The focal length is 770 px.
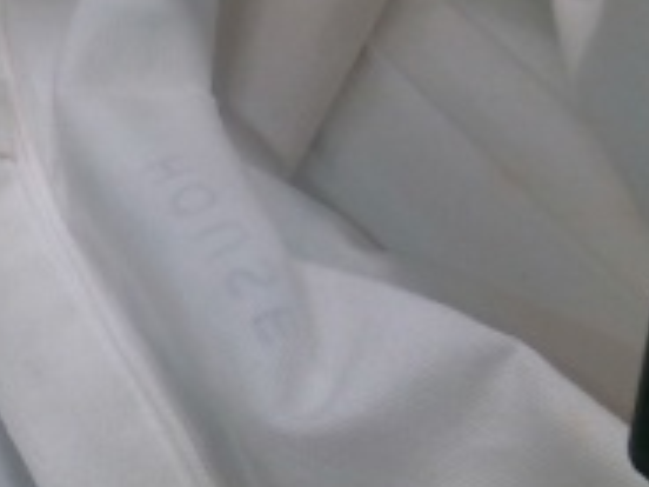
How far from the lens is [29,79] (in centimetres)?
20.7

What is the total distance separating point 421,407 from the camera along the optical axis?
12.1cm

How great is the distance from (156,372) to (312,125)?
9.6 centimetres

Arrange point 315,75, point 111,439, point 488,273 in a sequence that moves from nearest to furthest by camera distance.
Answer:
point 111,439, point 488,273, point 315,75

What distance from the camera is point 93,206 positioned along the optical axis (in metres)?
0.17

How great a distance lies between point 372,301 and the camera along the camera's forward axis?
0.13 m

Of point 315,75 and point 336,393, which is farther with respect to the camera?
point 315,75

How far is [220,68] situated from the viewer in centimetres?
21.5

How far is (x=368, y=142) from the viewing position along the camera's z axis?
0.22 m

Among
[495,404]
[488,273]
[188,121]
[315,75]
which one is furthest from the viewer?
[315,75]

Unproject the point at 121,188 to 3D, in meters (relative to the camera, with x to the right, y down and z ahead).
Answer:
(-0.041, -0.011, 0.153)

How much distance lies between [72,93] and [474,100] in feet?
0.36

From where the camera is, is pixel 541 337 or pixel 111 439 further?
pixel 541 337

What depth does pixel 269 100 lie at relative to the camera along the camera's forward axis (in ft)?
0.71

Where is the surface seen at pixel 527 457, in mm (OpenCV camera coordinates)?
(26, 28, 105)

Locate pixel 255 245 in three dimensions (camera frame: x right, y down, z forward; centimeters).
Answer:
(-1.2, 0.0, 13.5)

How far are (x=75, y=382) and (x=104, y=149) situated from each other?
0.05 meters

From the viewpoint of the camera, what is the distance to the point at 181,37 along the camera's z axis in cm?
19.3

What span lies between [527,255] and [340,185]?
0.168 ft

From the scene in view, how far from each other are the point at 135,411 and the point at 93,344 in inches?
0.78

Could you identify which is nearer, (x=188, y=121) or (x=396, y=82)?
(x=188, y=121)

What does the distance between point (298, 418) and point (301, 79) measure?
12.6cm

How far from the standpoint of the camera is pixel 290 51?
0.22 metres
